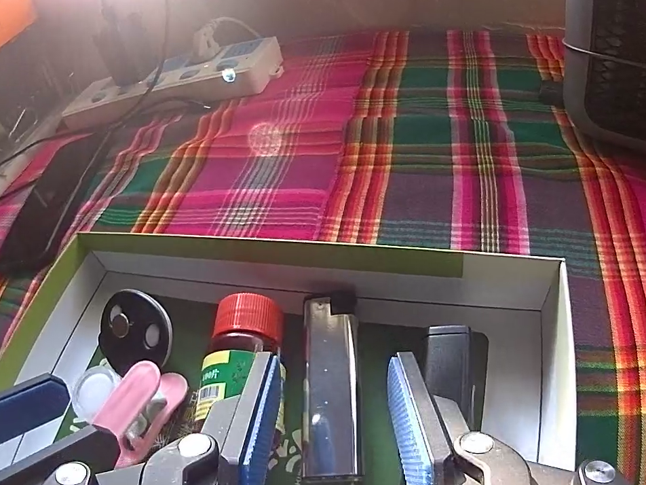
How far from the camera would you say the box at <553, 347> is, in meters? About 0.133 meters.
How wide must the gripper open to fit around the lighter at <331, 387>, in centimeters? About 2.0 centimeters.
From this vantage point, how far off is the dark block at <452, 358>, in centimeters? About 12.9 centimeters.
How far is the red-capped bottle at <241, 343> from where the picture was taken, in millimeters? About 144 millimeters.
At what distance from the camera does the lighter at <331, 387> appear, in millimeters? About 147 millimeters.
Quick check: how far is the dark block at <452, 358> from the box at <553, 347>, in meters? About 0.041 meters.
